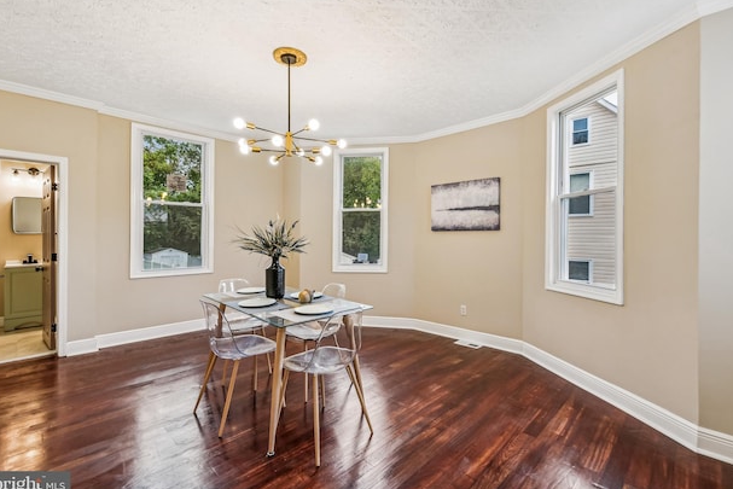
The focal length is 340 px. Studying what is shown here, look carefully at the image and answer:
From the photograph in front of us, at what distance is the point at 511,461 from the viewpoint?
2024mm

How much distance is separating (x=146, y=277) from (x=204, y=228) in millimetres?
919

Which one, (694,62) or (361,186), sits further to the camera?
(361,186)

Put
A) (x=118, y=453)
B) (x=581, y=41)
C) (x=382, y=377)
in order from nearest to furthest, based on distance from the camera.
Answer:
(x=118, y=453), (x=581, y=41), (x=382, y=377)

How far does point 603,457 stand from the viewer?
81.1 inches

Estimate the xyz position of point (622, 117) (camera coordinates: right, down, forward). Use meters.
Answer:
(1.99, -0.99, 2.60)

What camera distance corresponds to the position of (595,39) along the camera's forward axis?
2442 millimetres

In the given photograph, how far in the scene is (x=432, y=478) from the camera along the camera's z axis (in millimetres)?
1876

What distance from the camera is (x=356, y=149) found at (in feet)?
16.1

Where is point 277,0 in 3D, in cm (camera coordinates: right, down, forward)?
(-54, -149, 208)

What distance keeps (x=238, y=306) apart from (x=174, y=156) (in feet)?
9.71

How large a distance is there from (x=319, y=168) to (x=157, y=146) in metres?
2.08

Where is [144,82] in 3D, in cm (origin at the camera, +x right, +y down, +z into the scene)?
(-210, -153, 325)

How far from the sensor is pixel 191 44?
257 centimetres

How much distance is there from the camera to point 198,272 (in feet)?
15.4

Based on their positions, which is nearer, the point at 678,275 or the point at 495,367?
the point at 678,275

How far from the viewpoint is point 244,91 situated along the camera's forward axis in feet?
11.1

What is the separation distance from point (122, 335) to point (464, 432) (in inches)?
157

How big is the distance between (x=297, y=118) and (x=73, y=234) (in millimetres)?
2741

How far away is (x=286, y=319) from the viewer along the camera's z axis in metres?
2.23

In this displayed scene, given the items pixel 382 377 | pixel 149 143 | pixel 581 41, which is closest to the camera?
pixel 581 41

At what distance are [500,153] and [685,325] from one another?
96.3 inches

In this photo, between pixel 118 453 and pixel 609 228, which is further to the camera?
pixel 609 228
